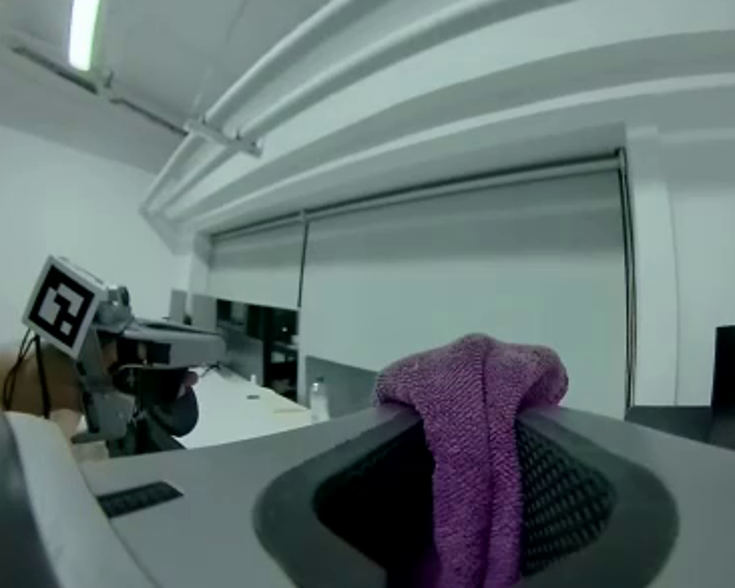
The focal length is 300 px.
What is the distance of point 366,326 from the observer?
1.545 m

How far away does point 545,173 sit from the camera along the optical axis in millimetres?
886

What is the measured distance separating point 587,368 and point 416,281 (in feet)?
2.540

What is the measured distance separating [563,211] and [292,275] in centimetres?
166.0

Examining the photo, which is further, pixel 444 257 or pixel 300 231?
pixel 300 231

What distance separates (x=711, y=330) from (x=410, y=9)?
1.846m

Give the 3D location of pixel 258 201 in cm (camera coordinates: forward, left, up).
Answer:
(208.0, 76.8, 60.3)

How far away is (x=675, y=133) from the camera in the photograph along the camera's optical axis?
1.504ft

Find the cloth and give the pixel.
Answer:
(470, 508)

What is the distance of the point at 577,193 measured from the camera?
2.715 ft

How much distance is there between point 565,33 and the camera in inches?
22.35

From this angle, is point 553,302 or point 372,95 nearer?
point 553,302

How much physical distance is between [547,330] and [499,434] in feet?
3.303

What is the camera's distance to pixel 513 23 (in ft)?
2.269

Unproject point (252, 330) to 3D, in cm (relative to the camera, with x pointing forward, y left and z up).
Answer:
(255.1, 93.1, -29.7)

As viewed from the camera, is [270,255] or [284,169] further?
[270,255]

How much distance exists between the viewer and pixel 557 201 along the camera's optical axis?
0.883 m

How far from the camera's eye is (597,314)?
2.610ft
